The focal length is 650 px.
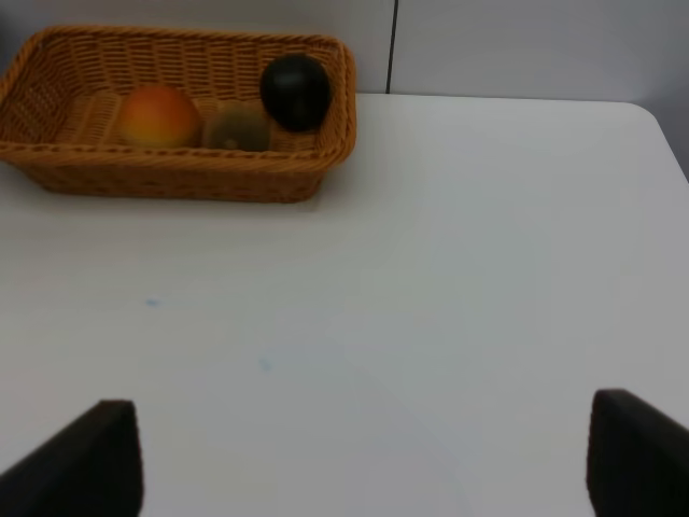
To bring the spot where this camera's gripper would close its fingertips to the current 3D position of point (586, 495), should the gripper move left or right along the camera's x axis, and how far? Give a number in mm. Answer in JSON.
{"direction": "right", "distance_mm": 128}

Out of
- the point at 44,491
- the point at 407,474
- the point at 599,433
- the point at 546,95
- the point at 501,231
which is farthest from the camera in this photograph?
the point at 546,95

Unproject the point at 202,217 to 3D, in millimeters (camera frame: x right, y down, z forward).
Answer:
(-107, -35, 498)

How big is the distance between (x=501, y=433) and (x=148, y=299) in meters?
0.244

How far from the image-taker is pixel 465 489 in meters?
0.358

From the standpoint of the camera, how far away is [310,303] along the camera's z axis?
443 mm

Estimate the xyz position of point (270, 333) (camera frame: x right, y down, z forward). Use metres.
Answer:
(-0.047, 0.046, 0.426)

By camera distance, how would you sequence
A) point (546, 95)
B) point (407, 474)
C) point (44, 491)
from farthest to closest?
1. point (546, 95)
2. point (407, 474)
3. point (44, 491)

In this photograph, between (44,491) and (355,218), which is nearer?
(44,491)

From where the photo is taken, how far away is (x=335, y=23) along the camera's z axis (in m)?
0.560

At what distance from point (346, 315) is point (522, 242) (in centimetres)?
15.0

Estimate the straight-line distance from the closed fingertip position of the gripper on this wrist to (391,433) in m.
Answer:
0.269

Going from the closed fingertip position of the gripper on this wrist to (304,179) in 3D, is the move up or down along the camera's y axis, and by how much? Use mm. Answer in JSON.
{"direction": "up", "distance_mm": 91}

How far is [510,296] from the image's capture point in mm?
452

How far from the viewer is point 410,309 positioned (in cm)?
44.1

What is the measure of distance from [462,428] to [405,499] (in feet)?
0.183

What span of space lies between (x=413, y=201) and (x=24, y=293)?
0.290 m

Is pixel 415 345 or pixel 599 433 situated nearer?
pixel 599 433

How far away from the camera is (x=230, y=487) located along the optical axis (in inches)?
13.98

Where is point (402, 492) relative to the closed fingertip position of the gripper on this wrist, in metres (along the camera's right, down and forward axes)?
(0.028, 0.095, 0.236)

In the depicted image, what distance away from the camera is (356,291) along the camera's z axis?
45.1cm

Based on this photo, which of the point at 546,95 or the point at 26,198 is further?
the point at 546,95

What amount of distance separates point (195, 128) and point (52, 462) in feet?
1.388

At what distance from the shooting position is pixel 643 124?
592 mm

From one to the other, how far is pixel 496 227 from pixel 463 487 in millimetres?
211

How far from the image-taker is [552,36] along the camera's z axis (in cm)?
56.4

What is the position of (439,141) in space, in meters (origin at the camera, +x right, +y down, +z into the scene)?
(0.085, -0.106, 0.569)
